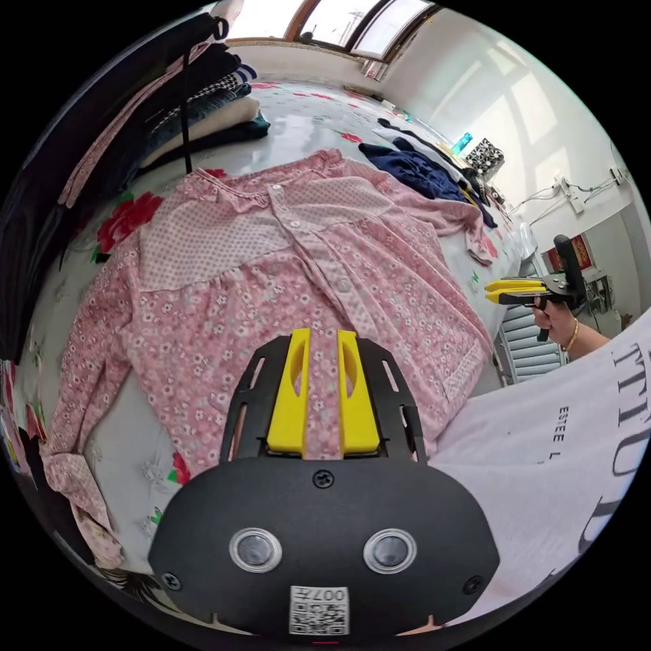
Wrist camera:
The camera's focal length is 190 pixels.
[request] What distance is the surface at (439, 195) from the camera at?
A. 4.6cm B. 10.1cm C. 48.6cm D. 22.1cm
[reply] C
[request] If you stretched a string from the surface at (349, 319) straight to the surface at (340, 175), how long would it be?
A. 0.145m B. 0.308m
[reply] B
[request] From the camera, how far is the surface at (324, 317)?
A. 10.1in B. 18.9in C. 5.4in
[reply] A
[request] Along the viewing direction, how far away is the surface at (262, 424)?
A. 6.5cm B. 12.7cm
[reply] A
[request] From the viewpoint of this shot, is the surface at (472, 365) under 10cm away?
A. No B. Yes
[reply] A
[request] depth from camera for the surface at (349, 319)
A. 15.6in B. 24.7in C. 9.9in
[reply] C
